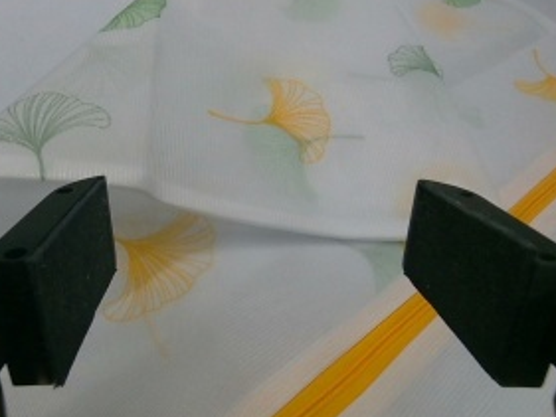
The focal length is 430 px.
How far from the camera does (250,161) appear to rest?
0.641ft

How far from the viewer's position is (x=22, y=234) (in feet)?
0.24

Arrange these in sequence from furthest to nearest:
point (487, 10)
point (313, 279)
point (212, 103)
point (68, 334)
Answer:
point (487, 10) → point (212, 103) → point (313, 279) → point (68, 334)

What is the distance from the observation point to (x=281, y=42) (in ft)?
0.85

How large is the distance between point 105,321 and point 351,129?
0.475 feet

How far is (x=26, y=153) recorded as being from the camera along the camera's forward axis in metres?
0.14

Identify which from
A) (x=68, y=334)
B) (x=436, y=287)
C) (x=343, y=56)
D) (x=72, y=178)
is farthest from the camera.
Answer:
(x=343, y=56)

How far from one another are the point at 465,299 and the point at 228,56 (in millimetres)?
198

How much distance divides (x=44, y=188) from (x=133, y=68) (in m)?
0.06

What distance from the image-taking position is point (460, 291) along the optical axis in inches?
3.61

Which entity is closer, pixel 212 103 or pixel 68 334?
pixel 68 334

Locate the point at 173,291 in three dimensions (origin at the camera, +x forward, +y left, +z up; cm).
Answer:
(15.6, 3.9, -3.1)

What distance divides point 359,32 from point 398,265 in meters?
0.17

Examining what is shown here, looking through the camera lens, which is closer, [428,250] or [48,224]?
[48,224]

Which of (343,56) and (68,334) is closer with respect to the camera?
(68,334)

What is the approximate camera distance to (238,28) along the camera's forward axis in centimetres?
26.3

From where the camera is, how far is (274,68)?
242 millimetres

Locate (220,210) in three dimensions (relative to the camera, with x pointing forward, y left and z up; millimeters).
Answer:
(179, 24, -1)

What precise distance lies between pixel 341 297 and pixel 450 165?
9.5cm

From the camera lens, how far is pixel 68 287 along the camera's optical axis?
0.08 metres

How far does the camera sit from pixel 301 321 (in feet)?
0.52

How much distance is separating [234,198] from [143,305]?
59 millimetres

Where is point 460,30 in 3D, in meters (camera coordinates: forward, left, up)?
(0.300, -0.119, 0.118)
